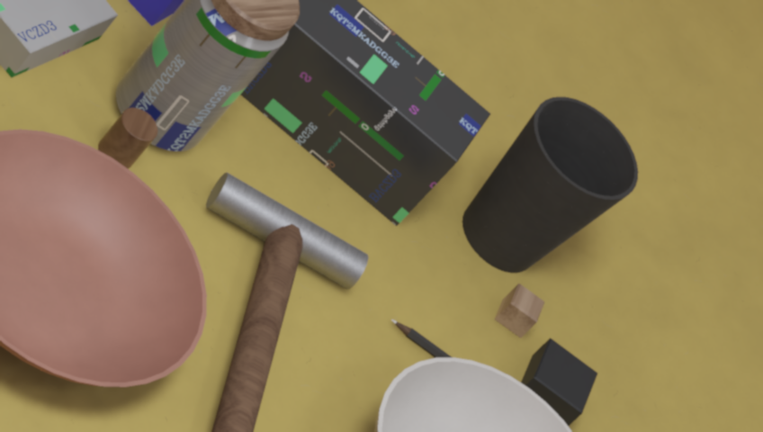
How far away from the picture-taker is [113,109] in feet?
6.74

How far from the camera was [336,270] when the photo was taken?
6.746 feet

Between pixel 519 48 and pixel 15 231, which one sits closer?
pixel 15 231

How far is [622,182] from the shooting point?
2147mm

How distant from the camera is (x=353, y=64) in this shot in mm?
2092

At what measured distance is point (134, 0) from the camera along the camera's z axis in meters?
2.12

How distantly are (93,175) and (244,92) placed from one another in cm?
19.3

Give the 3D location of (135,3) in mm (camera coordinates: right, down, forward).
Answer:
(-167, -144, 2122)

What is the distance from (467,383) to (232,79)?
248 mm

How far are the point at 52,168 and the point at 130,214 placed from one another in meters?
0.06

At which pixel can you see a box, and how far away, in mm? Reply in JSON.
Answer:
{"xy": [366, 104], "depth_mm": 2096}

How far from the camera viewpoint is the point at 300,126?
2.13 metres

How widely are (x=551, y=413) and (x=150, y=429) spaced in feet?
0.93

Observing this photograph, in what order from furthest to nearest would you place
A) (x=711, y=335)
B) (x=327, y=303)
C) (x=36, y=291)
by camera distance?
(x=711, y=335), (x=327, y=303), (x=36, y=291)

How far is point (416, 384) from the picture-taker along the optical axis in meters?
2.00

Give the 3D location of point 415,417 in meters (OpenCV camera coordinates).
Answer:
(0.022, 0.129, 2.011)

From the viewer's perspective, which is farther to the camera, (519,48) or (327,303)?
(519,48)

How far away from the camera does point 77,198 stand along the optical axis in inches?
77.40

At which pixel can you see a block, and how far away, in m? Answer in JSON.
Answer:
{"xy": [519, 310], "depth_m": 2.128}
